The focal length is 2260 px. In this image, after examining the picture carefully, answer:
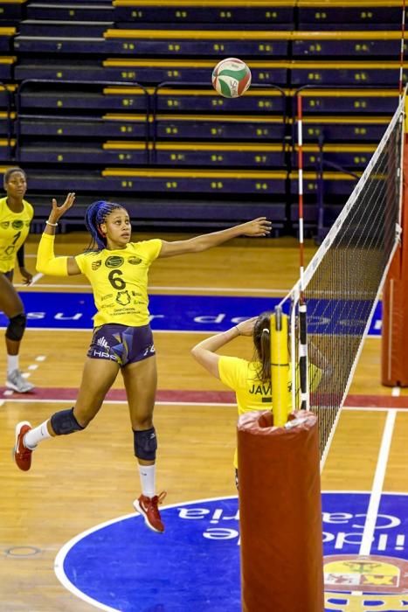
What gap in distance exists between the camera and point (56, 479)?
57.2ft

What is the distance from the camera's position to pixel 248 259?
110ft

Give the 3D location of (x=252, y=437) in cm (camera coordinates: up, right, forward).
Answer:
(-58, 21, 988)

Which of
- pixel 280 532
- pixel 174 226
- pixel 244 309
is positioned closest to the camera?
pixel 280 532

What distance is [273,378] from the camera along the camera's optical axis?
33.1 feet

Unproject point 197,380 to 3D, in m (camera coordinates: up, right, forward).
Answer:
(-0.75, -0.06, 22.75)

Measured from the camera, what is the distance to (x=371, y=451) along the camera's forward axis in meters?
18.6

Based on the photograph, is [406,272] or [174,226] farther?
[174,226]

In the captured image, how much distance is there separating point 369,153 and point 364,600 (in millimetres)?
22581

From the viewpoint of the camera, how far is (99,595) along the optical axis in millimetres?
13598

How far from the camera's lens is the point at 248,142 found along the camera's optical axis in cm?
3646

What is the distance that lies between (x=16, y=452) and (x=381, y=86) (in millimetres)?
20580

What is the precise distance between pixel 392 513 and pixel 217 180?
66.1 feet

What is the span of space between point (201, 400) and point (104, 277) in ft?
22.4

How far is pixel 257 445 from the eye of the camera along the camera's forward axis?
32.4 feet

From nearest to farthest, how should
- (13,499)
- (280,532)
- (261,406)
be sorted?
(280,532)
(261,406)
(13,499)

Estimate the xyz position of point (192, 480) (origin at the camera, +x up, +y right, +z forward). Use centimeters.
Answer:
(-134, -9, 1731)

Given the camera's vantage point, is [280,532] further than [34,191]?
No

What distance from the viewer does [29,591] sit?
45.2 ft

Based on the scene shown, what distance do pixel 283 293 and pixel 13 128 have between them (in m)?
8.72

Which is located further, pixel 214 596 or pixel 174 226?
pixel 174 226

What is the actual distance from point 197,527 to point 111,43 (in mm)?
22137

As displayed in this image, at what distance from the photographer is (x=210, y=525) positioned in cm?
1565
